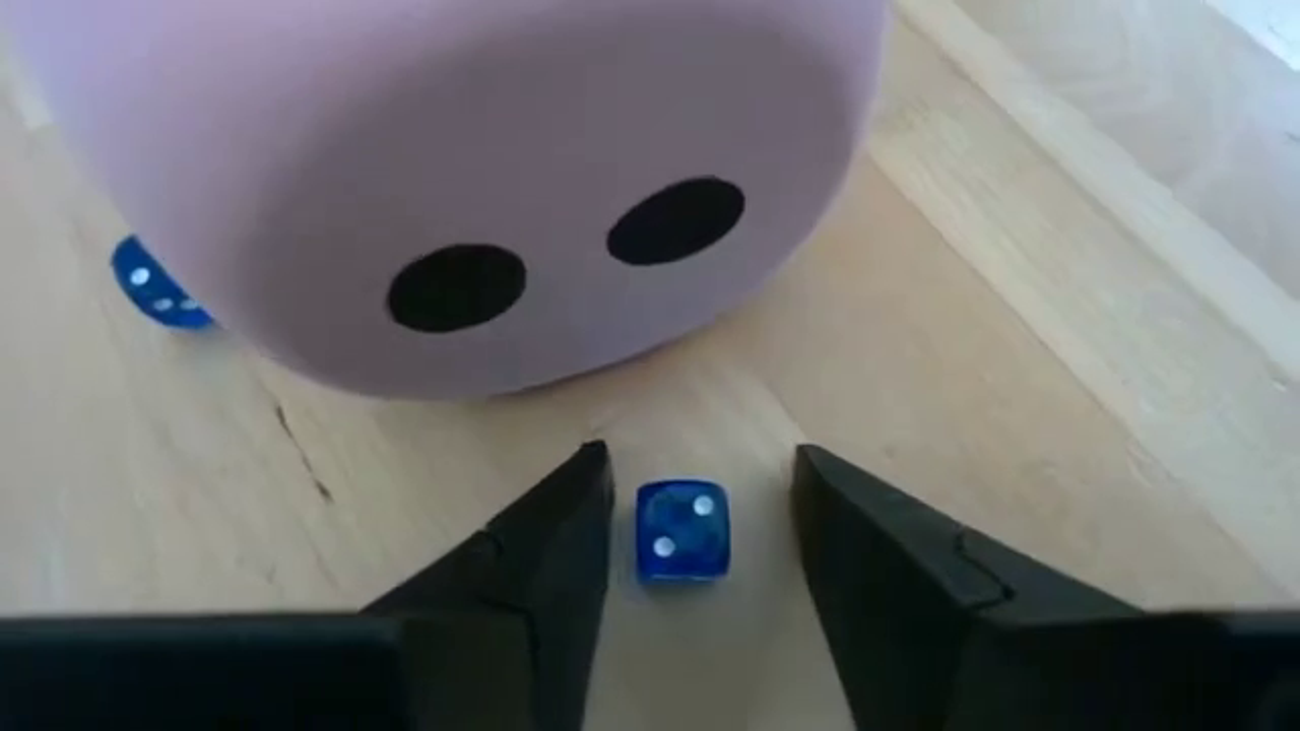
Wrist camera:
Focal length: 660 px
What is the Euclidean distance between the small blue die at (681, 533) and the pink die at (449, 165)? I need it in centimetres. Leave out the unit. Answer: 6.3
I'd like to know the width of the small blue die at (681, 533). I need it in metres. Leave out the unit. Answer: 0.014
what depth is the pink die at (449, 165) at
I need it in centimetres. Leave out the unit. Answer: 5.4
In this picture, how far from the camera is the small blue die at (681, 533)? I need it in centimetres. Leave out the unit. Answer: 9.7
